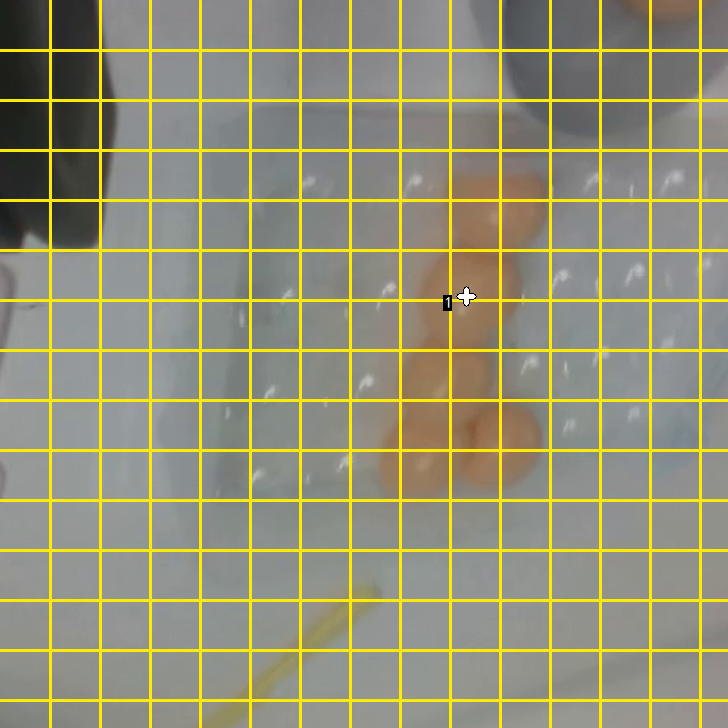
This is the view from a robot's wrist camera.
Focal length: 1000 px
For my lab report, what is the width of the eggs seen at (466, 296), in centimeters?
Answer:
4.3 cm or so.
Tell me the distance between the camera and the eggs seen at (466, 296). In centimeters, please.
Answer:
The eggs seen at (466, 296) sit about 45.0 cm away.
